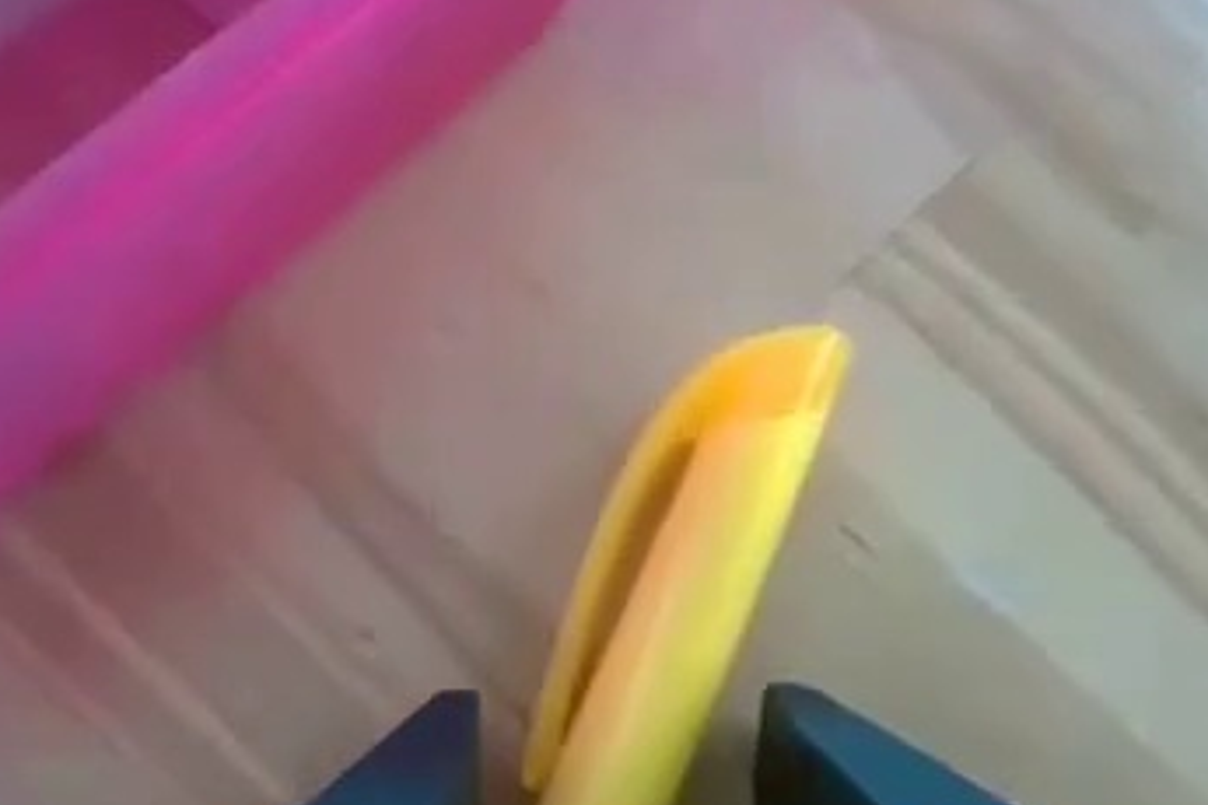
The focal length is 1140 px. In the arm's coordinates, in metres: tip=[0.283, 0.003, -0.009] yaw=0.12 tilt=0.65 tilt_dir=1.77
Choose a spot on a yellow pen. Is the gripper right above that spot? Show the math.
Yellow pen: at (646, 656)
Spot straight below the gripper: (615, 738)
Error right in the image ~ 0.003 m
Error up in the image ~ 0.007 m
Image right, in the arm's axes = (cos(yaw), sin(yaw)) = (cos(0.12), sin(0.12)) = (0.993, 0.120)
Image up, in the arm's axes = (-sin(yaw), cos(yaw)) = (-0.120, 0.993)
Move = error right * image right + error up * image up = 0.003 * (0.993, 0.120) + 0.007 * (-0.120, 0.993) = (0.002, 0.007) m
Target = tip + move = (0.283, 0.003) + (0.002, 0.007) = (0.285, 0.010) m
Distance to move = sqrt(0.002**2 + 0.007**2) = 0.007 m
Lined up (within 0.02 m)? 0.007 < 0.02, so yes
